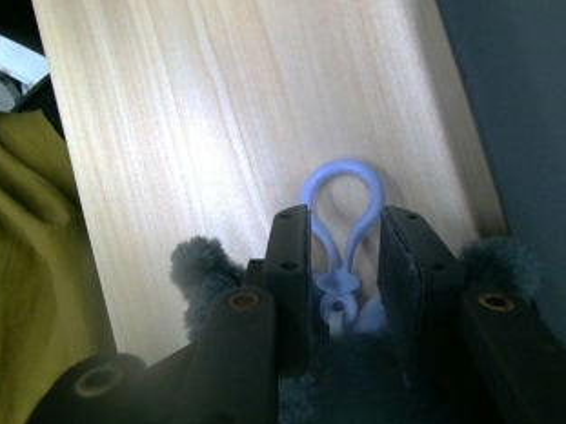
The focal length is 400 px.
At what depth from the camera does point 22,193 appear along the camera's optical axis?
0.27 meters

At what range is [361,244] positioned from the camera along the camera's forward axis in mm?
127

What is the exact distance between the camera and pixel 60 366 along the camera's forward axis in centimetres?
24.3

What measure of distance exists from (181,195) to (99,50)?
0.251 ft

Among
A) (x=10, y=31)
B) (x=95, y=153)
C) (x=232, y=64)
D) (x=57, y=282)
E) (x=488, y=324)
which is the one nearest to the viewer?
(x=488, y=324)

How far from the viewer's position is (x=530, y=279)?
8.9cm

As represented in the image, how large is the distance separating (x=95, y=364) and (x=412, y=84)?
4.36 inches

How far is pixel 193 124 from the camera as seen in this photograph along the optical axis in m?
0.16

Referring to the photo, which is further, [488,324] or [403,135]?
[403,135]

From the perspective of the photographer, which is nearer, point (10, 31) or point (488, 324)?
point (488, 324)

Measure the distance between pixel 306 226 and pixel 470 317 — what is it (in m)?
0.04

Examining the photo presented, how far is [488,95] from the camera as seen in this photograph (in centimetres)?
10.9

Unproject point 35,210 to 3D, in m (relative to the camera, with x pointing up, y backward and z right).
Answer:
(0.001, -0.260, -0.156)

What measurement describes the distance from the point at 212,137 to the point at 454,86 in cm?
8.7

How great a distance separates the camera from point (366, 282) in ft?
0.37

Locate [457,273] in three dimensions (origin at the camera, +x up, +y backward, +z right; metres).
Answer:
(-0.011, -0.070, 0.032)

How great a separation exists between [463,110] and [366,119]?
29mm

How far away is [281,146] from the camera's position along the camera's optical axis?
14.0 centimetres

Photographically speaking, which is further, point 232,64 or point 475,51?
point 232,64

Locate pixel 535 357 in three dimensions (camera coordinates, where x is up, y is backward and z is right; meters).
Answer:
(-0.021, -0.054, 0.036)

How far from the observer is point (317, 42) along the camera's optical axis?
0.439ft

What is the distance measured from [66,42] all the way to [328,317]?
170mm

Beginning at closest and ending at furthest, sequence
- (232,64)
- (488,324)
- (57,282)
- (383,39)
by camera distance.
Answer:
(488,324)
(383,39)
(232,64)
(57,282)
